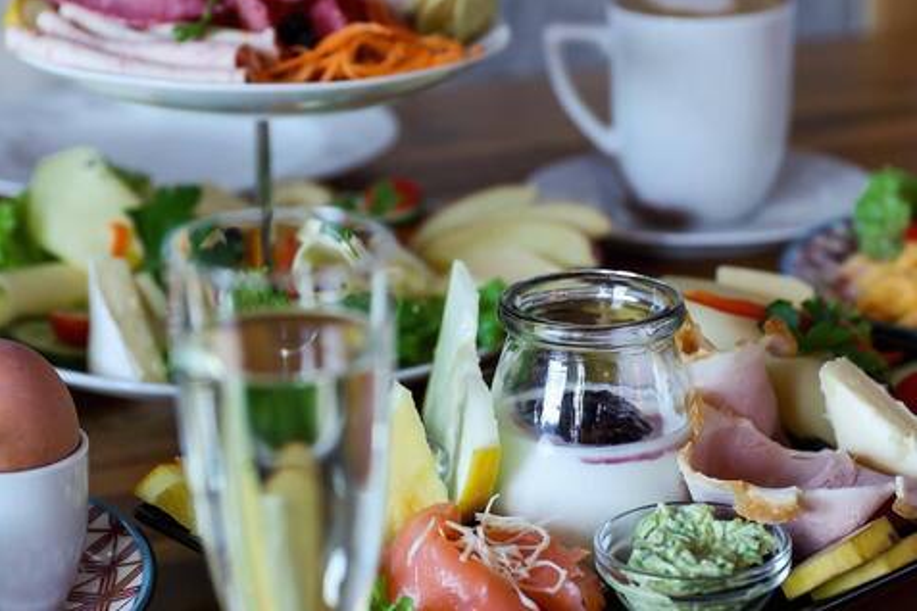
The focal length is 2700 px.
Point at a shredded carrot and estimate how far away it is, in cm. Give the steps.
Position in the image: (366, 54)
Endpoints: (252, 72), (479, 47)
Size in the image = sqrt((479 - 252)^2 + (72 - 47)^2) = 228 px
True size ≈ 8.6 cm
Depth = focal length * true size / size in the image = 2700 * 8.6 / 228 = 101.8 cm
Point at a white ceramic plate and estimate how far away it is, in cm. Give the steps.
Position in the image: (273, 93)
Endpoints: (20, 58), (508, 43)
Size in the image = sqrt((508 - 20)^2 + (58 - 43)^2) = 488 px
True size ≈ 18.1 cm
Depth = focal length * true size / size in the image = 2700 * 18.1 / 488 = 100.1 cm
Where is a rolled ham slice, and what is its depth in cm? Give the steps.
Position in the image: (108, 60)
Endpoints: (4, 41), (243, 81)
Size in the image = sqrt((243 - 4)^2 + (81 - 41)^2) = 242 px
True size ≈ 9.1 cm
Depth = focal length * true size / size in the image = 2700 * 9.1 / 242 = 101.5 cm
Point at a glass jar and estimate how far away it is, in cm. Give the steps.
Position in the image: (589, 398)
Endpoints: (579, 544), (598, 269)
Size in the image = sqrt((598 - 579)^2 + (544 - 269)^2) = 276 px
True size ≈ 8.7 cm
Depth = focal length * true size / size in the image = 2700 * 8.7 / 276 = 85.1 cm
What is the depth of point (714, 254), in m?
1.170
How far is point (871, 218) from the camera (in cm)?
112.6
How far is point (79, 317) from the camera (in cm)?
104.2
